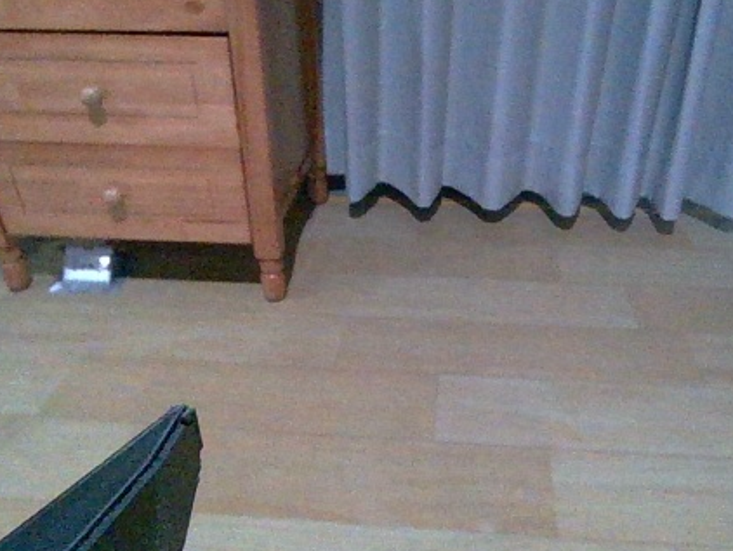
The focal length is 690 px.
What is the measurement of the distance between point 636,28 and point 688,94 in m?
0.13

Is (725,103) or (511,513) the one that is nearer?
(511,513)

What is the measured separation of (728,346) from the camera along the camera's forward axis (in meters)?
0.97

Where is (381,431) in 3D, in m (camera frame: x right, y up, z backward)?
(0.019, -0.192, -0.852)

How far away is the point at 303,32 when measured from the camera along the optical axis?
1.08 metres

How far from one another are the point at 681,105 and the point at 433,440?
60.8 cm

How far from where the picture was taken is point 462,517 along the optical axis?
2.417 feet

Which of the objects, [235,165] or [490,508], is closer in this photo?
[490,508]

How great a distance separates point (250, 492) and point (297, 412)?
0.438ft

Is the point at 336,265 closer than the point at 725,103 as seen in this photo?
No

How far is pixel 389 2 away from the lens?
1060 mm

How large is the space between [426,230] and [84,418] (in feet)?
2.23

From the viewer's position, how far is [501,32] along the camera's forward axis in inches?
41.24

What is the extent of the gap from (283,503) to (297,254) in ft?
1.83

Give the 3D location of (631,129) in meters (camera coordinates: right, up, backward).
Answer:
(0.412, 0.227, -1.045)

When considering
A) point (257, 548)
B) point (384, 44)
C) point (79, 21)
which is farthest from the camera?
point (384, 44)

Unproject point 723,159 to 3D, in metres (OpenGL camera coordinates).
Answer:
(0.548, 0.179, -1.019)

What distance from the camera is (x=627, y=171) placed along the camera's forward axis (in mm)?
1084

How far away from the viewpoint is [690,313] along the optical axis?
105.1 cm

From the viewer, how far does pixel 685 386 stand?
899 millimetres

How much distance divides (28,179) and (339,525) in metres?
0.66

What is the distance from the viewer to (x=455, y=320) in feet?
3.45

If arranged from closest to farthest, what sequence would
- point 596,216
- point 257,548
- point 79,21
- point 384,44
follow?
point 257,548, point 79,21, point 384,44, point 596,216
